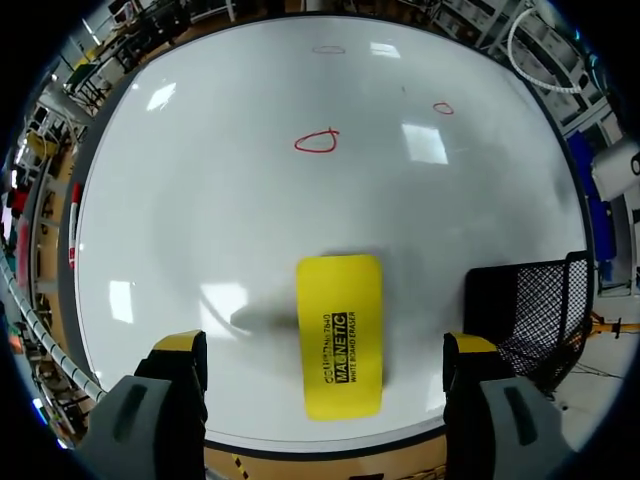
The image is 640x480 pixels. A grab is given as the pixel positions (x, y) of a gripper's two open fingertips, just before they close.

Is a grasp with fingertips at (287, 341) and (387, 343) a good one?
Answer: Yes

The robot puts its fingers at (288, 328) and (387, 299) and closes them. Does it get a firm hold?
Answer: Yes

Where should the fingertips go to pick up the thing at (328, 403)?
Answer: [[286, 341], [389, 334]]

